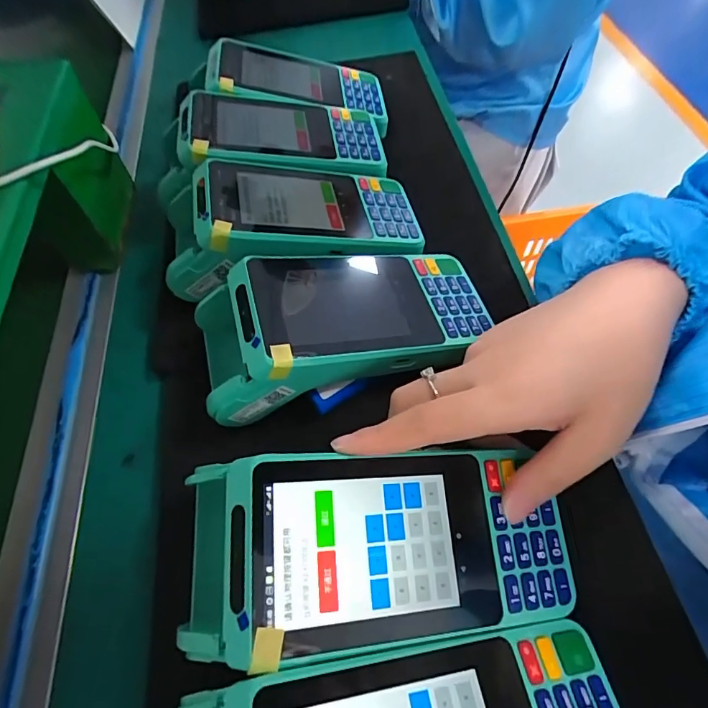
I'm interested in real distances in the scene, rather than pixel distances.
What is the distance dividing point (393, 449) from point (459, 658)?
0.273 feet

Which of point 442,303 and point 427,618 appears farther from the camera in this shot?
point 442,303

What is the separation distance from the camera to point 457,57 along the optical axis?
0.58 meters

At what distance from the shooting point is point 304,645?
0.17 metres

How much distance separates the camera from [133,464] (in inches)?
10.40

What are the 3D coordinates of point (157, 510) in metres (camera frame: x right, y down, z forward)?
(-0.109, 0.087, 0.251)

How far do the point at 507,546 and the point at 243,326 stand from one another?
0.16 m

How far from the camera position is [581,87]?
68.3 cm

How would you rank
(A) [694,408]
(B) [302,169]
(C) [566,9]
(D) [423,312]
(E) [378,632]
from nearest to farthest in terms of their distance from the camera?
(E) [378,632], (A) [694,408], (D) [423,312], (B) [302,169], (C) [566,9]

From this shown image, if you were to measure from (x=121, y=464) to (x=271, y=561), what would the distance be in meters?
0.14

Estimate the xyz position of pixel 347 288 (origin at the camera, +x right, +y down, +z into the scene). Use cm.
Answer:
(-0.4, -3.8, 26.2)

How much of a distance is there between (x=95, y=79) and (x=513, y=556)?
2.492ft

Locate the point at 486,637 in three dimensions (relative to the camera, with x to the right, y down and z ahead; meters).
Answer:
(0.053, 0.114, 0.182)

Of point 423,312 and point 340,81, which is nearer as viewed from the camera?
point 423,312

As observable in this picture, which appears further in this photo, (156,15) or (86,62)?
(86,62)

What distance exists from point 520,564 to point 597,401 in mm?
79

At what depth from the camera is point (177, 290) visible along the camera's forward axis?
289 millimetres

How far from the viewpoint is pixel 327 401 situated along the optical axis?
0.846ft

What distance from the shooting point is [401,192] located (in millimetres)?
332

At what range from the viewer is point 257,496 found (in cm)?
17.8

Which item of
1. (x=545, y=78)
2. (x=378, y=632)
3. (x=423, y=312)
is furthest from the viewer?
(x=545, y=78)

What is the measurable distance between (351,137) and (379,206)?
2.74 inches

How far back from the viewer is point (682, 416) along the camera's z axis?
0.21 metres
